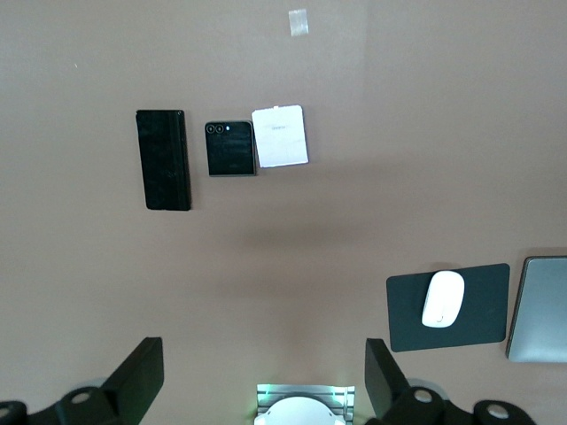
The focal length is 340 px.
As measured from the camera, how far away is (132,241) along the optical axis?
58.8cm

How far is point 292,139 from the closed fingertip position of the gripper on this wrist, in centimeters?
38.5

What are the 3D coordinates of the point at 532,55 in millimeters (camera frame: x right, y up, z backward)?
(334, 219, -463)

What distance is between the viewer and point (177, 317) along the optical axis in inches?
25.04

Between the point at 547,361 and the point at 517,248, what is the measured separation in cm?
24.4

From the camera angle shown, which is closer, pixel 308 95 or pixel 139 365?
pixel 139 365

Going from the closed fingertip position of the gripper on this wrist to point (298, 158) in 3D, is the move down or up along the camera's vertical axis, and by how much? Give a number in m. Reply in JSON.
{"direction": "up", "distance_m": 0.150}

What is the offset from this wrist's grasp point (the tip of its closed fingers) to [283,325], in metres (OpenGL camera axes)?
(0.004, -0.138, -0.467)

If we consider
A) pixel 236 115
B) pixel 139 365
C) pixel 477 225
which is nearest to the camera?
pixel 139 365

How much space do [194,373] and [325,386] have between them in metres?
0.26

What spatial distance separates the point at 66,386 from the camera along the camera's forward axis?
27.95 inches

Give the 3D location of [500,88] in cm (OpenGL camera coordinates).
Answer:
(30.2, 18.1, -47.9)

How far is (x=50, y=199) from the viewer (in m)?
0.57

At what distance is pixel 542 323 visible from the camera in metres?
0.60

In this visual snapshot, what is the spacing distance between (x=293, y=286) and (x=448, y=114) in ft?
1.20

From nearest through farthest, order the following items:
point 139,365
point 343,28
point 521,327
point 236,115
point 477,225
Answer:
1. point 139,365
2. point 343,28
3. point 236,115
4. point 477,225
5. point 521,327

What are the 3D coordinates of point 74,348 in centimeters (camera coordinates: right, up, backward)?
(-41.9, -26.2, -67.4)

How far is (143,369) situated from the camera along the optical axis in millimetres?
129

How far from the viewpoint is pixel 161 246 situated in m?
0.59

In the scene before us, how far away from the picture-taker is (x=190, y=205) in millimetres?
559

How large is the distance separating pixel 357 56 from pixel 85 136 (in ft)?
1.41

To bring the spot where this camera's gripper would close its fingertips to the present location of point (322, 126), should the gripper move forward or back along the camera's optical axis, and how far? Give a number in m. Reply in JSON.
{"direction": "forward", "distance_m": 0.346}

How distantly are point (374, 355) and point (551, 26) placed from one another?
541mm

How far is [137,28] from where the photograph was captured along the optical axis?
477mm

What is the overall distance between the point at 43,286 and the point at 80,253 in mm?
108

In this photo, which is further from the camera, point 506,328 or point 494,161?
point 506,328
